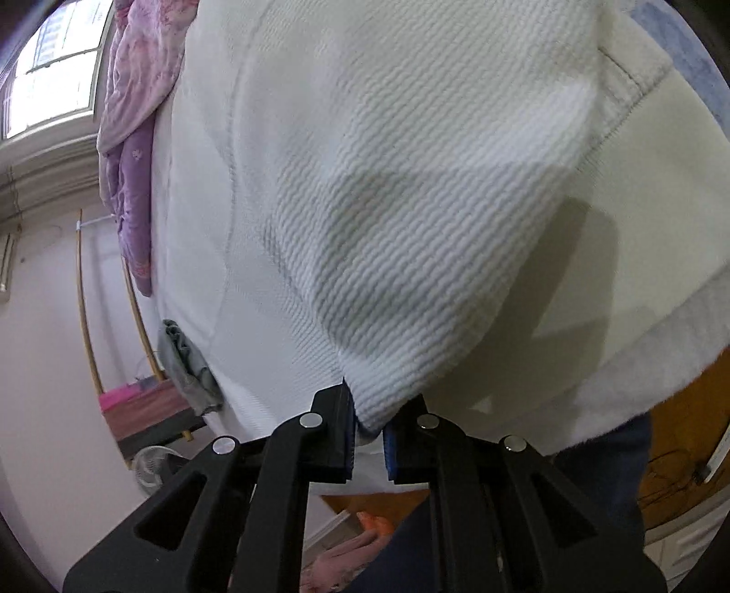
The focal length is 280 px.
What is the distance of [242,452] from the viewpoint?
6.5cm

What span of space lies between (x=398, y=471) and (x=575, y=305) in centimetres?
8.0

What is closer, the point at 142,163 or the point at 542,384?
the point at 542,384

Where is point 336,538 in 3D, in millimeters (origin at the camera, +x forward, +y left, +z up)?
(1851, 266, -2205)

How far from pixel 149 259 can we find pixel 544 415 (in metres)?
1.120

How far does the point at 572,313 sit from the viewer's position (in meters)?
0.080

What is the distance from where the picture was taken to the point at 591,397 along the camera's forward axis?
0.258 feet

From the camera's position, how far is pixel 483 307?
74 millimetres

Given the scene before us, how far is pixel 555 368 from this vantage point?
0.089 m

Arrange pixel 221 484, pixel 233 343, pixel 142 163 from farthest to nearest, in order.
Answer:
pixel 142 163 > pixel 233 343 > pixel 221 484

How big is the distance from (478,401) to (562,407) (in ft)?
0.130

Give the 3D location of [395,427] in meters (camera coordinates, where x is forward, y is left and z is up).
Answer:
(0.081, -0.009, -0.040)

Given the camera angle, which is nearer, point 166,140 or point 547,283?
point 547,283

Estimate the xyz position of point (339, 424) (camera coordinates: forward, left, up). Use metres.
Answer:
(0.081, 0.008, -0.040)

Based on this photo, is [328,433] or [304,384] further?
[304,384]

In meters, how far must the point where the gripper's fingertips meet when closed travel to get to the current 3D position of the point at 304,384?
0.090

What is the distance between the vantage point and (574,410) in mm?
85

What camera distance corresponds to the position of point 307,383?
0.196 meters

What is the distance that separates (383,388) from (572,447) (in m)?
0.095

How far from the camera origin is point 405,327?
0.268 ft

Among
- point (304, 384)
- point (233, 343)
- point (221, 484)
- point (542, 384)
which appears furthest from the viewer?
point (233, 343)

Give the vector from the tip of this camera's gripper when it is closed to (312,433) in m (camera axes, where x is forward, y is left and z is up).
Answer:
(-0.056, 0.017, -0.003)

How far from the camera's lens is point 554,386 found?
9.0cm

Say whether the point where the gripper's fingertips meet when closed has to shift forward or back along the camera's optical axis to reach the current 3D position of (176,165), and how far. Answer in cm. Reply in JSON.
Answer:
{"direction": "forward", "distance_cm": 16.9}

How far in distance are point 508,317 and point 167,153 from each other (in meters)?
0.529

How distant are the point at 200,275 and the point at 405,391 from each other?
0.323 meters

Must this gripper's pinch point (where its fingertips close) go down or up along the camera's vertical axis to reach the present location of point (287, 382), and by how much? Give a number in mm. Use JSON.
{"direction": "down", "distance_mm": 33}
